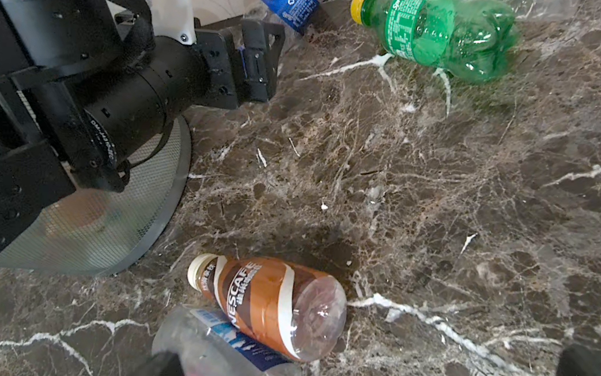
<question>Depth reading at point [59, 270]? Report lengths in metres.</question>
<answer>approximately 0.472 metres</answer>
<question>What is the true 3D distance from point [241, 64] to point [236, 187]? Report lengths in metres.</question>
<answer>approximately 0.142 metres</answer>
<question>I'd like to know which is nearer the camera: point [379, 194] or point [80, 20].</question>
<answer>point [80, 20]</answer>
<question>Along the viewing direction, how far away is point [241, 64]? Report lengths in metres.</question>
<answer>approximately 0.340 metres</answer>
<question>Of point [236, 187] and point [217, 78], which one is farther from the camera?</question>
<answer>point [236, 187]</answer>
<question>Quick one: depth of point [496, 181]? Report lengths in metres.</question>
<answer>approximately 0.277 metres</answer>
